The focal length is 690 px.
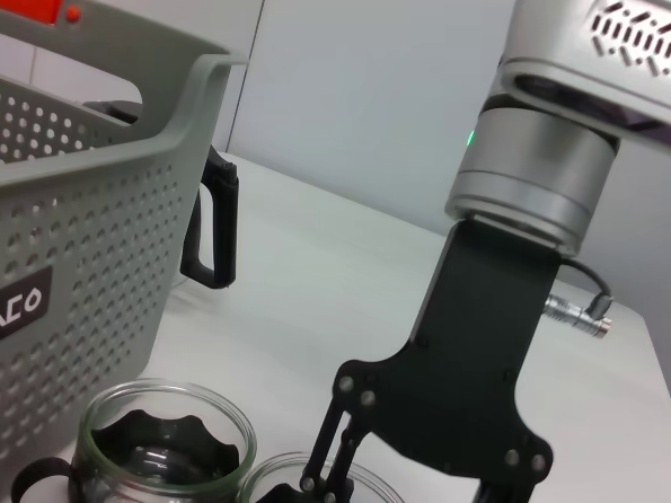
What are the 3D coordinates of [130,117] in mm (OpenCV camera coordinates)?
(-136, -89, 457)

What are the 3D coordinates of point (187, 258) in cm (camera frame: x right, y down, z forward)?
(-10.7, 0.5, 49.6)

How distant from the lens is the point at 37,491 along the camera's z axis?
0.863 feet

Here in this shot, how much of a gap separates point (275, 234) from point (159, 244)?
36.0 cm

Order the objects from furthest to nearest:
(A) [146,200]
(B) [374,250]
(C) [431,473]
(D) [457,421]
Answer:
(B) [374,250], (C) [431,473], (A) [146,200], (D) [457,421]

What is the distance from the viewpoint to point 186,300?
50.5 cm

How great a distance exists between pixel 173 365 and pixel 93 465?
159 millimetres

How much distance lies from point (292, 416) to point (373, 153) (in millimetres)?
538

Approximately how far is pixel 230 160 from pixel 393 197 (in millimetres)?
220

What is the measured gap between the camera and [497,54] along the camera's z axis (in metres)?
0.820

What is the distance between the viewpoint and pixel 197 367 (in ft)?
1.400

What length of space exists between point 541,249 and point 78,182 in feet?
0.554

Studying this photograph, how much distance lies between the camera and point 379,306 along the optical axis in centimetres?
60.5

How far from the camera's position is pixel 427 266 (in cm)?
74.6

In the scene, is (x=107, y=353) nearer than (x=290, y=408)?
Yes

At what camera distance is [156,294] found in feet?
1.171

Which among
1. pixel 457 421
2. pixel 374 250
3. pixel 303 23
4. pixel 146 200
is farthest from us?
pixel 303 23

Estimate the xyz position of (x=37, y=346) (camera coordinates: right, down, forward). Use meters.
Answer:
(-0.113, 0.036, 0.263)

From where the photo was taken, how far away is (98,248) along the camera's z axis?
0.912 feet

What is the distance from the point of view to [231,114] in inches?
36.90

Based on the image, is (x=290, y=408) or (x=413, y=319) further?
(x=413, y=319)

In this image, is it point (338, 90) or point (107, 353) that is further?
point (338, 90)

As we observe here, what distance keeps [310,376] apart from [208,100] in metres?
0.211
